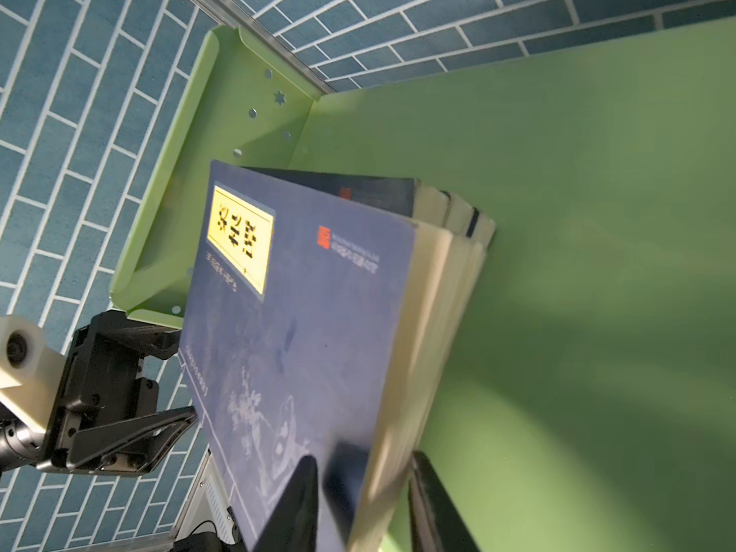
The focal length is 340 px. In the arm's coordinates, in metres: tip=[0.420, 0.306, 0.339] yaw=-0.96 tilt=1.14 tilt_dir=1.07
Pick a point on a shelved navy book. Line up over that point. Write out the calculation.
Shelved navy book: pixel (333, 286)
Spot straight below the gripper: (352, 472)
Gap right in the picture ≈ 0.004 m
Gap up in the picture ≈ 0.049 m
Picture right, in the arm's axes = (cos(yaw), sin(yaw)) = (cos(-0.96), sin(-0.96)) = (0.574, -0.819)
Picture up, in the arm's axes = (-sin(yaw), cos(yaw)) = (0.819, 0.574)
Move = gap right × picture right + gap up × picture up = 0.004 × (0.574, -0.819) + 0.049 × (0.819, 0.574) = (0.042, 0.025) m
Target = tip + move = (0.420, 0.306) + (0.042, 0.025) = (0.462, 0.331) m
Length of the move = √(0.042² + 0.025²) = 0.049 m
Lined up before moving (within 0.02 m)? 0.049 ≥ 0.02, so no
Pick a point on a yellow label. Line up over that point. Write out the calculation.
Yellow label: pixel (239, 227)
Spot straight below the gripper: (352, 472)
Gap right in the picture ≈ -0.074 m
Gap up in the picture ≈ 0.108 m
Picture right, in the arm's axes = (cos(yaw), sin(yaw)) = (cos(-0.96), sin(-0.96)) = (0.574, -0.819)
Picture up, in the arm's axes = (-sin(yaw), cos(yaw)) = (0.819, 0.574)
Move = gap right × picture right + gap up × picture up = -0.074 × (0.574, -0.819) + 0.108 × (0.819, 0.574) = (0.046, 0.123) m
Target = tip + move = (0.420, 0.306) + (0.046, 0.123) = (0.466, 0.429) m
Length of the move = √(0.046² + 0.123²) = 0.131 m
Lined up before moving (within 0.02 m)? 0.131 ≥ 0.02, so no
